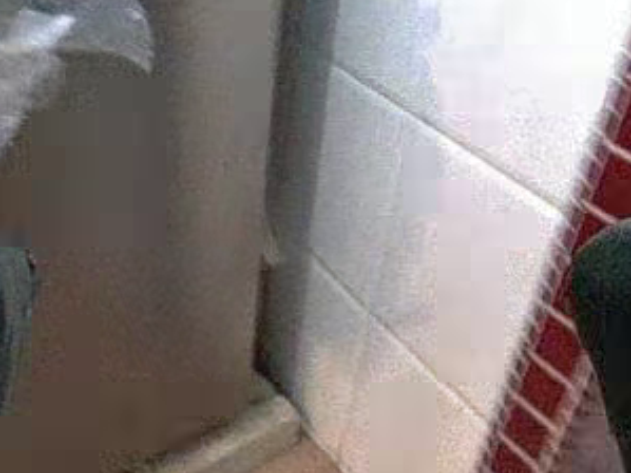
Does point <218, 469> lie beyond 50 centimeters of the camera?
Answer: Yes.
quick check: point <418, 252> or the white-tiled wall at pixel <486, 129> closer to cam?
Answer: The white-tiled wall at pixel <486, 129>.
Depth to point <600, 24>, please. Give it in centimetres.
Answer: 56.6 centimeters.
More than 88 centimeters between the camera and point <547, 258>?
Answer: No.
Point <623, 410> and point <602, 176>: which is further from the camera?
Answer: Point <602, 176>.
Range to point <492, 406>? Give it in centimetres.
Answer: 76.1 centimeters.
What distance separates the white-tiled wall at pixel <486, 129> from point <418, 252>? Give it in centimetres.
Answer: 14.8 centimeters.
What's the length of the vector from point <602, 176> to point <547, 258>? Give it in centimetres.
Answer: 9.1 centimeters.
